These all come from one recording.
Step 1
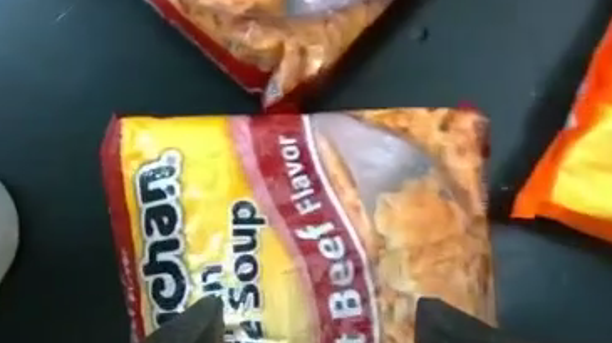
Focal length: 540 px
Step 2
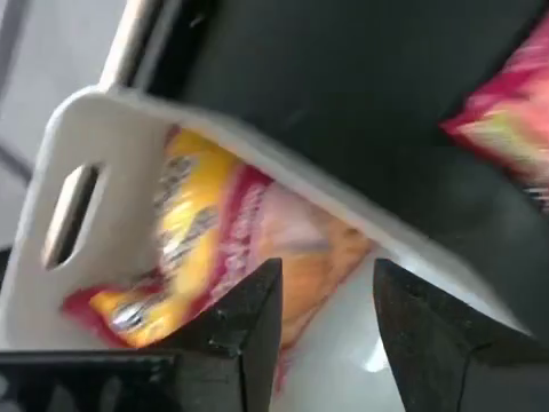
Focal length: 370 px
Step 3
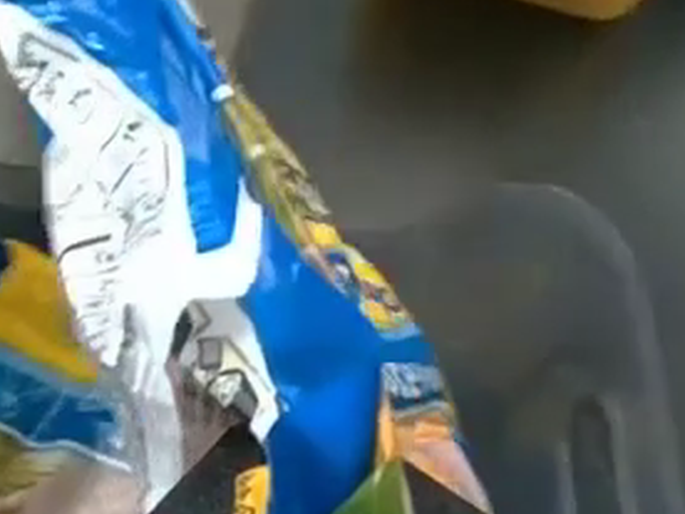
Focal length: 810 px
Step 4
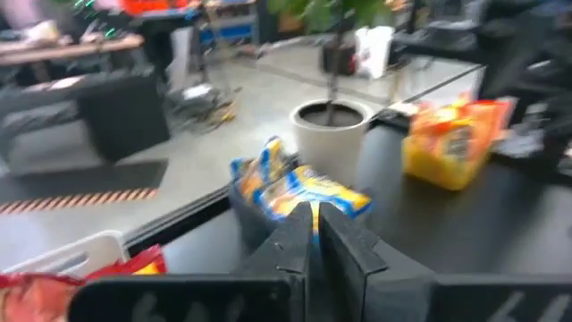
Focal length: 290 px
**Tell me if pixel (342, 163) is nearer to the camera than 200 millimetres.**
no

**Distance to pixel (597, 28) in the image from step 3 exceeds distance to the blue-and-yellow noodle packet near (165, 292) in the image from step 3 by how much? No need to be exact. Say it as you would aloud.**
two hundred sixty-seven millimetres

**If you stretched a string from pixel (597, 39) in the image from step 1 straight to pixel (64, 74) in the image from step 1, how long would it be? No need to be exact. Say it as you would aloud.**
one hundred seventy-eight millimetres

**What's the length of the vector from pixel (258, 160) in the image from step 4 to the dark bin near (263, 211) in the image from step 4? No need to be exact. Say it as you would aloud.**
eighty-four millimetres

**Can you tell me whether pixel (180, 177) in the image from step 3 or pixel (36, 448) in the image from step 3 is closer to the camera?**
pixel (180, 177) in the image from step 3

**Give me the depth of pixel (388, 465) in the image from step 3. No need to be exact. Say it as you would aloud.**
seventy-five millimetres

